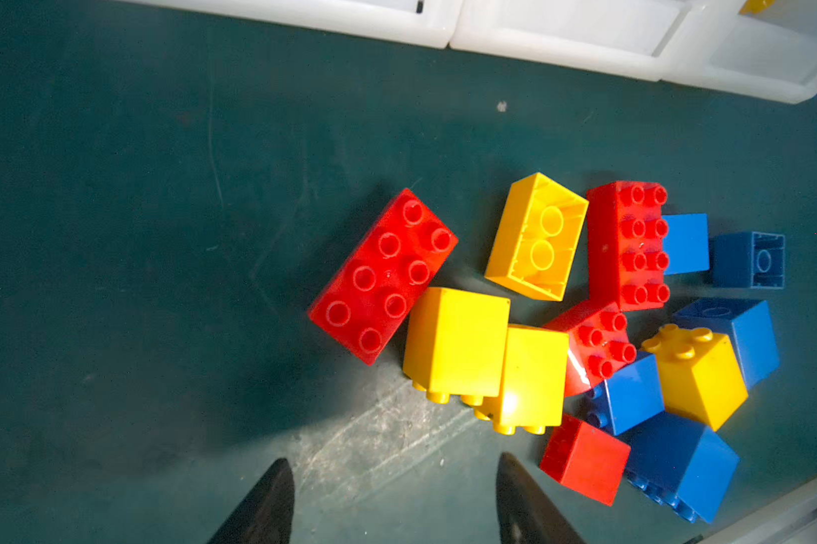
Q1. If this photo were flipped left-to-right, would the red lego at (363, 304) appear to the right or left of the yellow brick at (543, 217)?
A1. right

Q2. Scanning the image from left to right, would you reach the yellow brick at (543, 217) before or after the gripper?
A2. after

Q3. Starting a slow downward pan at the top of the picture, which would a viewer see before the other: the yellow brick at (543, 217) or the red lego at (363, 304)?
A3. the yellow brick

